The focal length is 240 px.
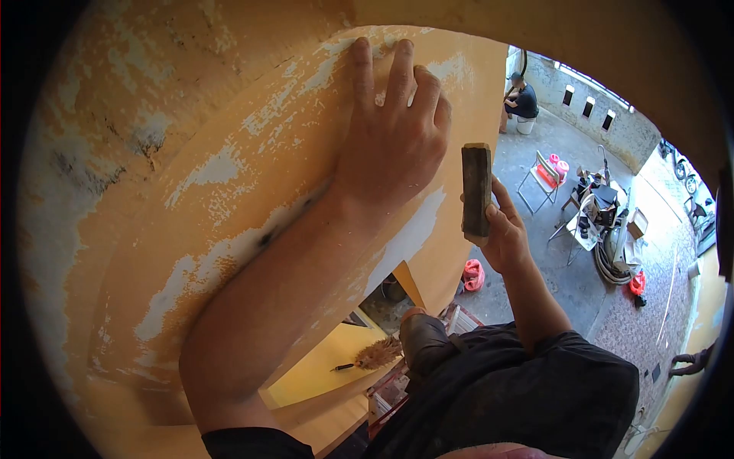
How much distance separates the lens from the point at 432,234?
474 mm

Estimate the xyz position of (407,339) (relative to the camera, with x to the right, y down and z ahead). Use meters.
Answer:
(0.104, 0.375, 0.693)

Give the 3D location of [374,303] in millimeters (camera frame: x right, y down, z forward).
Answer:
(-12, 925, 2625)

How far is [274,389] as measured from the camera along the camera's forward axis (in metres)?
0.388

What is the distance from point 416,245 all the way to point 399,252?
5.2cm

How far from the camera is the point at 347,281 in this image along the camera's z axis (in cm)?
33.3

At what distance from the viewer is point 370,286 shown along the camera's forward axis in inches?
15.72

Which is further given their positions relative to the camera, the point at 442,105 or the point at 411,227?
the point at 411,227

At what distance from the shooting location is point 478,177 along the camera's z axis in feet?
0.886

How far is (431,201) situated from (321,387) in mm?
602

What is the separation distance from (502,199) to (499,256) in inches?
3.29

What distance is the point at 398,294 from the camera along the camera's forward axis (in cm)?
256.8

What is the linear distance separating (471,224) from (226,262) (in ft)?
0.934

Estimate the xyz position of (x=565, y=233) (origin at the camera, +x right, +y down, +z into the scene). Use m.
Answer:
(2.436, 0.134, 2.297)

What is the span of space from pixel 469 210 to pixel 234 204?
272 millimetres

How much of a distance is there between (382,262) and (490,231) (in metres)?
0.177

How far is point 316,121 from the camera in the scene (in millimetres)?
153

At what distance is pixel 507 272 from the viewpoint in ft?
1.023

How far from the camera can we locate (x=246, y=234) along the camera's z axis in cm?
16.4
